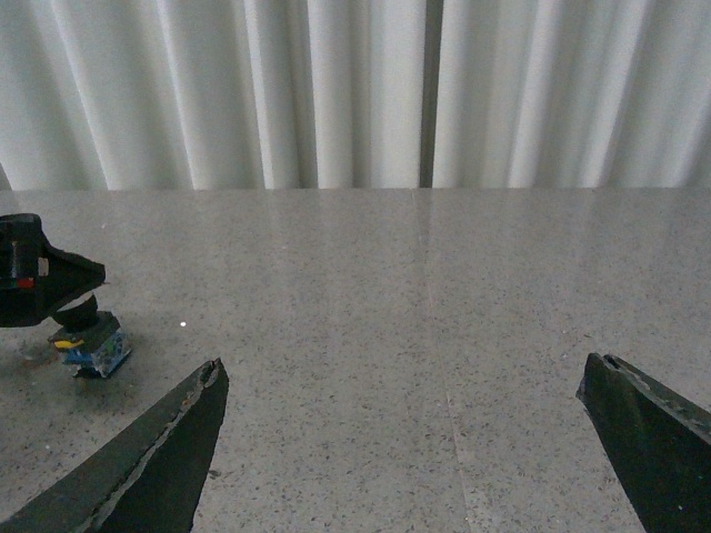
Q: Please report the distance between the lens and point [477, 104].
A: The distance from the camera to point [477, 104] is 65.6 cm.
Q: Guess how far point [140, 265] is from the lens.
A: The camera depth at point [140, 265] is 48.5 cm.
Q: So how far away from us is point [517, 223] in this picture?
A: The camera's distance to point [517, 223] comes out to 57.4 cm.
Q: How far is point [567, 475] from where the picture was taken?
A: The depth of point [567, 475] is 25.8 cm.
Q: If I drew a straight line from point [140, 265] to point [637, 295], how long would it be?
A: A straight line from point [140, 265] to point [637, 295] would be 51.4 cm long.
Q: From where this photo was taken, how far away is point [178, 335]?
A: Along the camera's viewing axis, point [178, 335] is 37.6 cm out.
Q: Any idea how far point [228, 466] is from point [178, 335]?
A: Straight-line distance, point [228, 466] to point [178, 335]: 14.7 cm.
